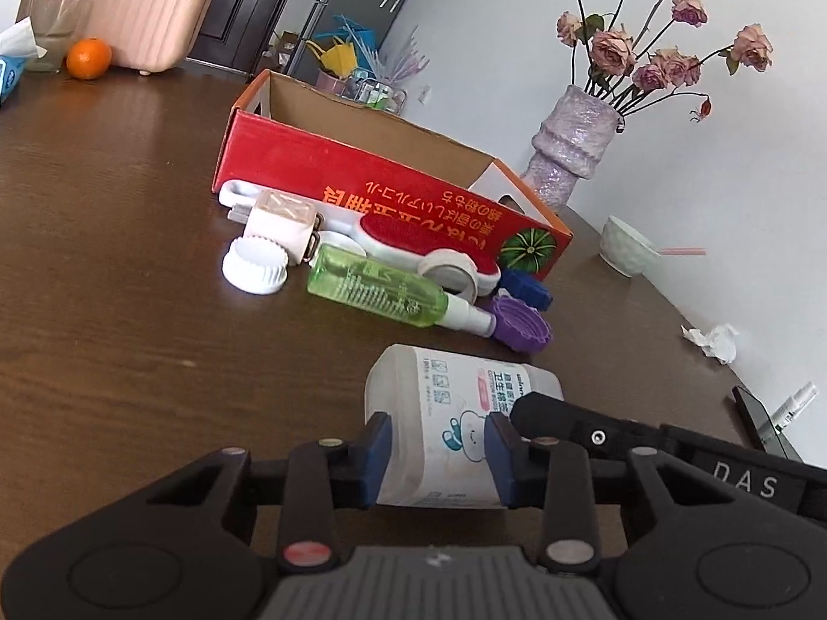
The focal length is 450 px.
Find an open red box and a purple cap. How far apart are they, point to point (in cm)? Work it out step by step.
Open red box: pixel (383, 175), depth ~ 33.7 cm
Purple cap: pixel (518, 325), depth ~ 33.1 cm
Offset in the image plane ~ 15.5 cm
Depth offset = 33.7 - 33.1 = 0.6 cm
Straight-line distance = sqrt(offset in the image plane**2 + depth offset**2) = sqrt(15.5**2 + 0.6**2) = 15.5 cm
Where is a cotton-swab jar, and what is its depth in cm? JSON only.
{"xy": [455, 421], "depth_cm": 14.7}
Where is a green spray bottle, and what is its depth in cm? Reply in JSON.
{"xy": [383, 289], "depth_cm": 27.2}
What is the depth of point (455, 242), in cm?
38.3
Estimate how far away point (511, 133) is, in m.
1.325
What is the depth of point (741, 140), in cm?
65.5
